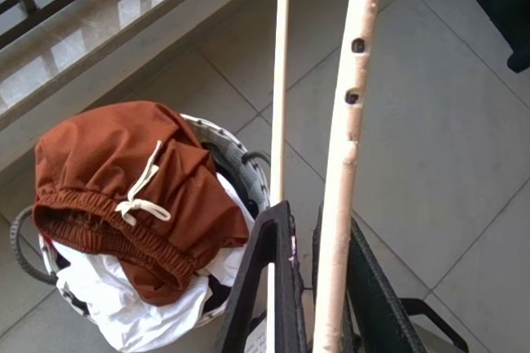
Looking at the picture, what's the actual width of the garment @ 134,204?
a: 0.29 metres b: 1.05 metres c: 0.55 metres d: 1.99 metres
a
